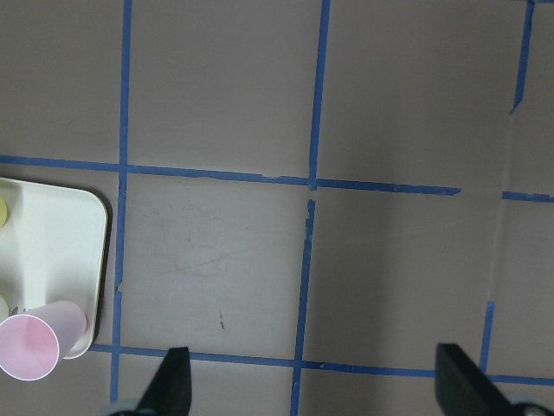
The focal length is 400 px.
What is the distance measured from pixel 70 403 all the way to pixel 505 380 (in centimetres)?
58.2

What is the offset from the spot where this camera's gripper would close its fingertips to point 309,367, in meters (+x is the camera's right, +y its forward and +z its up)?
(0.027, 0.370, -0.151)

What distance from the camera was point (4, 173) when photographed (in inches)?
20.23

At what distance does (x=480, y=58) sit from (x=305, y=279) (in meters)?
0.35

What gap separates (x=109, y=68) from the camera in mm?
499

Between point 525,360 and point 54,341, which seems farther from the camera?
point 525,360

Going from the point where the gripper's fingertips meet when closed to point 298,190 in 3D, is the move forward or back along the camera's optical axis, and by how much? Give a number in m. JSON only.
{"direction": "forward", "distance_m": 0.348}

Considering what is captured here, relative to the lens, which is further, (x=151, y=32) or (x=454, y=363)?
(x=151, y=32)

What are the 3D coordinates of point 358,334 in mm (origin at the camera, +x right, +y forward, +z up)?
(104, 524, -162)

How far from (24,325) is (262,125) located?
365 millimetres

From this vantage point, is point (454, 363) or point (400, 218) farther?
point (400, 218)

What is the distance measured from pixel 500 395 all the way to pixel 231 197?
42.3cm

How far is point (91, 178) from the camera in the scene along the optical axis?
1.680 feet

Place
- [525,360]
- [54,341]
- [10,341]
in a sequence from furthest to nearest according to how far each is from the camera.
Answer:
[525,360], [54,341], [10,341]

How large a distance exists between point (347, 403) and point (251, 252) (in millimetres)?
239

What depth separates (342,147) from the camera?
50.2 centimetres

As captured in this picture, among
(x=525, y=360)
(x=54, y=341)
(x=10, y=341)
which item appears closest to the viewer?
(x=10, y=341)

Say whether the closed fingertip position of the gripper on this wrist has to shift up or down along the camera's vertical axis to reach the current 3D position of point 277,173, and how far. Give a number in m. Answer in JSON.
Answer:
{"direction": "up", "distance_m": 0.103}

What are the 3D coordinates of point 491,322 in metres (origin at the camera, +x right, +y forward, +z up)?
(0.274, 0.519, -0.147)

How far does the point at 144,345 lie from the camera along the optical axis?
20.93 inches

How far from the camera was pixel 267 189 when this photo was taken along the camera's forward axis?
0.51 metres

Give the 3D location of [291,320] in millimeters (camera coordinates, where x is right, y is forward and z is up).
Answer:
(16, 524, -144)

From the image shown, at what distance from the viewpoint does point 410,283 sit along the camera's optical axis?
0.52 meters

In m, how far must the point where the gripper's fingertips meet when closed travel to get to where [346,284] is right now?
0.37

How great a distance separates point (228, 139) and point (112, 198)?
0.552ft

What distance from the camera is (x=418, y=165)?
0.50 meters

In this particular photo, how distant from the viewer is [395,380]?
0.53 meters
